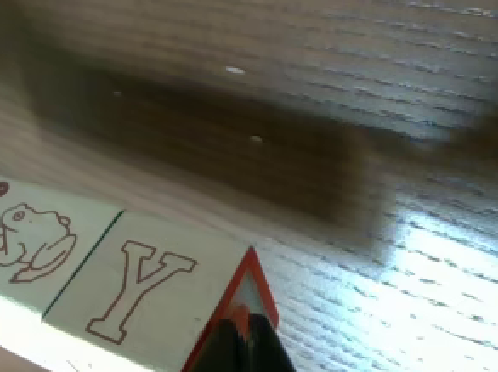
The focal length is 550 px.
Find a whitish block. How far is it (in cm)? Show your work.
Location: (158, 279)
Opposite edges: (75, 368), (235, 240)
Size in pixels = √((235 − 75)² + (368 − 240)²) = 205 px
Real size ≈ 3.8 cm
Distance = focal length × real size / size in pixels = 550 × 3.8 / 205 = 10.2 cm
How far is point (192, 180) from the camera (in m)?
0.153
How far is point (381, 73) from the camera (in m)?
0.115
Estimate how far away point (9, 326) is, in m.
0.111
